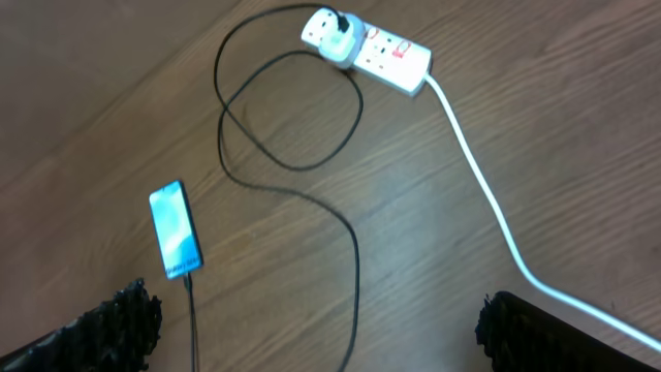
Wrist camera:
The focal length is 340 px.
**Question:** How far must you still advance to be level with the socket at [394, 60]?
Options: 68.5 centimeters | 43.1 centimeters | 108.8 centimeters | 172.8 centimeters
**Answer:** 43.1 centimeters

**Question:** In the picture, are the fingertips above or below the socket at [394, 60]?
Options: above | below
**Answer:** below

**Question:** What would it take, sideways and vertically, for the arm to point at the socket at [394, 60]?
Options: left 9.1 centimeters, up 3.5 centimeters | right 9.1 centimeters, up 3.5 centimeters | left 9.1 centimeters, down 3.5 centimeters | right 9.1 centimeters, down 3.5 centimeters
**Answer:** right 9.1 centimeters, up 3.5 centimeters

